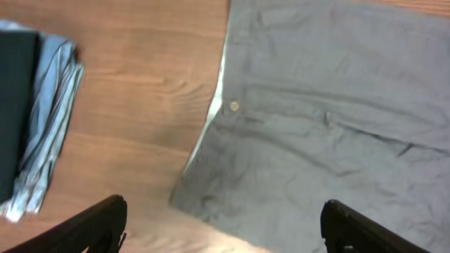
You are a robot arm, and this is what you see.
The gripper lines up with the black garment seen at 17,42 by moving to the left.
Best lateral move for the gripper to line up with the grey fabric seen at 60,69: left.
